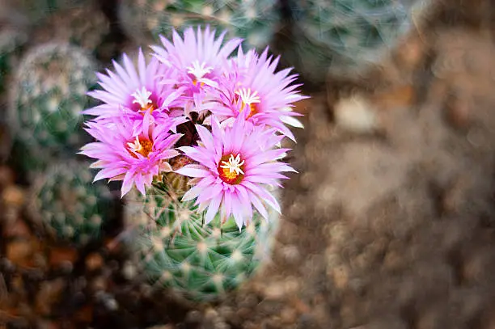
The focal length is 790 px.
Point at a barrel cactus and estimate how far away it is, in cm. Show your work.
Location: (196, 158)
Edge pixels: (189, 29), (204, 298)
Size in the image = √((204 - 189)² + (298 - 29)²) = 269 px
Real size ≈ 9.0 cm
Distance from the camera = focal length × real size / size in the image = 790 × 9.0 / 269 = 26.4 cm
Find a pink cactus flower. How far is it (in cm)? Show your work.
Location: (234, 170)
Edge pixels: (205, 221), (266, 128)
Size in the image = √((266 - 205)² + (221 - 128)²) = 111 px
Real size ≈ 3.5 cm
Distance from the camera = focal length × real size / size in the image = 790 × 3.5 / 111 = 24.9 cm
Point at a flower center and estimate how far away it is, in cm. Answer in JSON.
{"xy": [248, 100], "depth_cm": 25.9}
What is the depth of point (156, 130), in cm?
24.8
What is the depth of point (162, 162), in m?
0.25
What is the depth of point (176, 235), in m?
0.30
